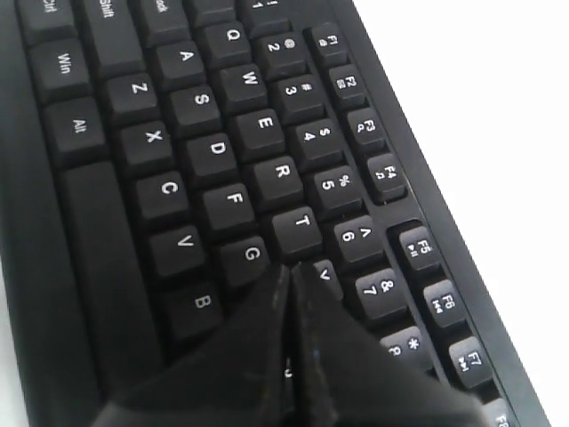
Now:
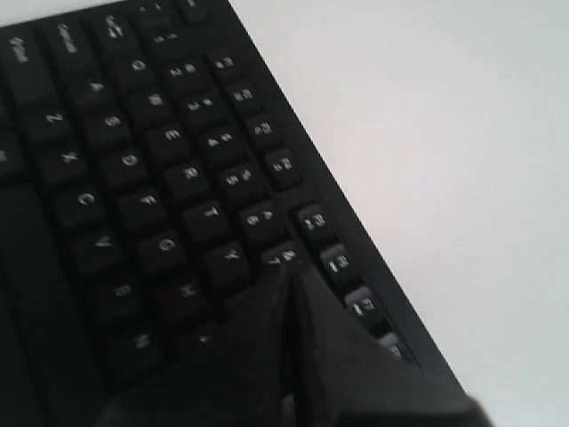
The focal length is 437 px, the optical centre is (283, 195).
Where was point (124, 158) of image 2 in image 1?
[212, 145]
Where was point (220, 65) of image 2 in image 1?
[323, 43]
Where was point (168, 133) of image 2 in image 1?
[261, 121]
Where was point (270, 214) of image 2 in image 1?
[368, 232]
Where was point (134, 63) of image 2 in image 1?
[229, 32]
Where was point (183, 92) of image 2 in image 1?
[280, 72]
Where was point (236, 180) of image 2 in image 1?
[332, 185]
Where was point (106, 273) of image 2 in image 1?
[184, 278]
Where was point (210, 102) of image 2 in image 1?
[309, 88]
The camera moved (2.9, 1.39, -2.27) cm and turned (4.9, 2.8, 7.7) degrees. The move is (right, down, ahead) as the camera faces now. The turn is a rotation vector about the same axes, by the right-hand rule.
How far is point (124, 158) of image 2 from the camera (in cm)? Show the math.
In image 1: (212, 145)
Lens distortion: small
Corrected for the turn = (212, 145) rotated by (-4.9, -2.8, -7.7) degrees = (187, 194)
Disparity in x = 187 - 124 = 63 px
Pixels from centre = 187 - 283 = -96 px
Depth = (focal length * move right - pixels from centre * move ahead) / disparity = (437 * 2.9 - (-96) * (-2.27)) / 63 = (1267.3 - 217.92) / 63 = 1049.38 / 63 = 16.7 cm
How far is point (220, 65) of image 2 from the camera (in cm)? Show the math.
In image 1: (323, 43)
Lens distortion: small
Corrected for the turn = (323, 43) rotated by (-4.9, -2.8, -7.7) degrees = (283, 82)
Disparity in x = 283 - 220 = 63 px
Pixels from centre = 283 - 283 = 0 px
Depth = (focal length * move right - pixels from centre * move ahead) / disparity = (437 * 2.9 - 0 * (-2.27)) / 63 = (1267.3 - 0) / 63 = 1267.3 / 63 = 20.1 cm
